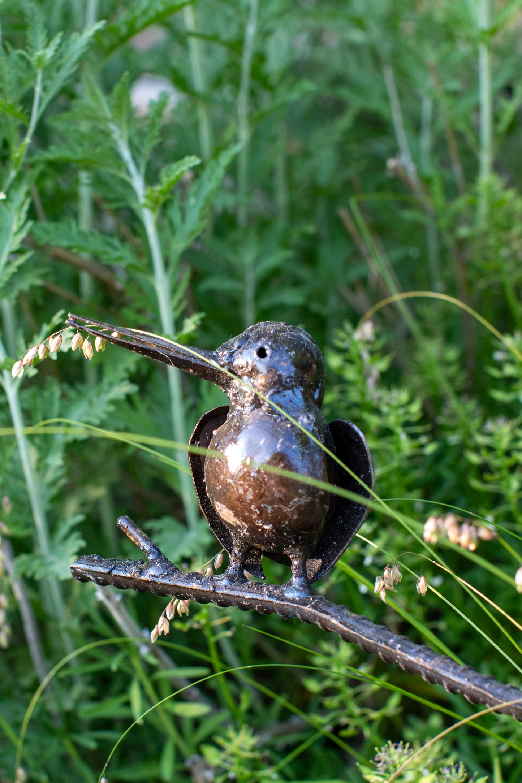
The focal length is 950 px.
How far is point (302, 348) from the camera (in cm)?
44.9
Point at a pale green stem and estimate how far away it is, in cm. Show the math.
Pixel: (165, 323)
Edge pixels: (112, 123), (196, 524)
Span in pixels = sqrt((196 - 112)**2 + (524 - 123)**2) = 410 px
Actual span ~ 27.0 cm
Distance from the camera = focal length * actual span / span in pixels = 950 * 27.0 / 410 = 62.6 cm
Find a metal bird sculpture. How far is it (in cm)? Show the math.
Pixel: (271, 442)
Edge pixels: (217, 348), (327, 569)
Span in pixels = sqrt((327 - 217)**2 + (569 - 348)**2) = 247 px
Actual span ~ 11.6 cm
Distance from the camera = focal length * actual span / span in pixels = 950 * 11.6 / 247 = 44.6 cm
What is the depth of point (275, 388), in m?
0.443
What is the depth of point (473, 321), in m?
0.877
